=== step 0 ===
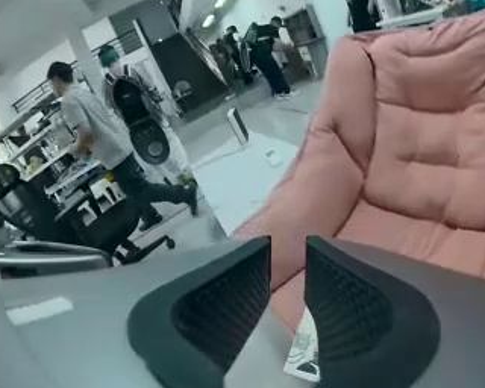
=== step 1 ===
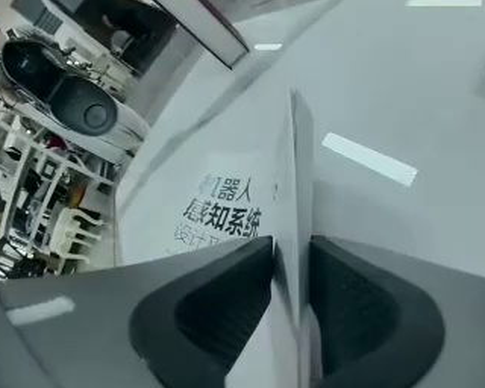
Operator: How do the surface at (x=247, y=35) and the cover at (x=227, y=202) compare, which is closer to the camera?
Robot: The cover at (x=227, y=202)
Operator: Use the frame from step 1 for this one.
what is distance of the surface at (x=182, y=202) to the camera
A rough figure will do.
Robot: 302 mm
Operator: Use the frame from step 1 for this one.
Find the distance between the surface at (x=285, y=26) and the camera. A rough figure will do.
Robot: 266 mm
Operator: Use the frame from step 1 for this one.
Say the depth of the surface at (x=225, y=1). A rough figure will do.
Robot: 2307 mm
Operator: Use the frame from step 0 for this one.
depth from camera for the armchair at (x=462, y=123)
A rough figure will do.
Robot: 349 mm
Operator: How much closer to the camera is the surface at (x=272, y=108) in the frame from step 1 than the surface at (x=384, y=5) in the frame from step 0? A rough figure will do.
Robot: 889 mm
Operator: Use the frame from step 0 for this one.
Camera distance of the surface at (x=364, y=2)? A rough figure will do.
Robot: 1766 mm
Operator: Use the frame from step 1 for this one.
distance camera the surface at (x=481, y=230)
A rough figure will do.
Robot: 79 mm
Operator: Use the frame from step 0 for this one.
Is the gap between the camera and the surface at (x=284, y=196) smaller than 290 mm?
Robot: No
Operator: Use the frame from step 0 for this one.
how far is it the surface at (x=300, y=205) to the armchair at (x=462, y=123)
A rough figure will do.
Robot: 427 mm
